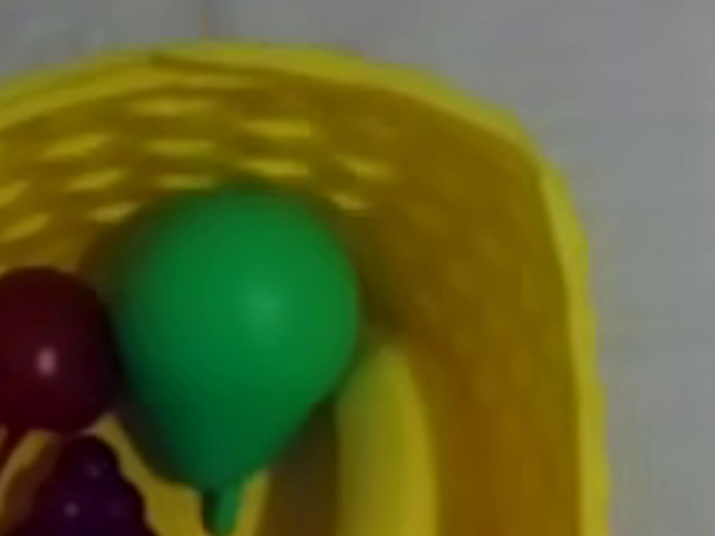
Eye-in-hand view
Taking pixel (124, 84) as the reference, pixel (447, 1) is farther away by 4.9 in.
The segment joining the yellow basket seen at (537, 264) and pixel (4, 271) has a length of 5.8 in.
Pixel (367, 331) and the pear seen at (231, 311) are 1.7 in apart.
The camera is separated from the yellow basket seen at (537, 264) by 11.9 in.
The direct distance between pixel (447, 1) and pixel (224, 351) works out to 6.3 in.
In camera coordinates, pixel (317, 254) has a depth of 13.2 in.
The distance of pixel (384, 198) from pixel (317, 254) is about 0.9 in.
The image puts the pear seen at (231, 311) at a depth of 12.9 in.
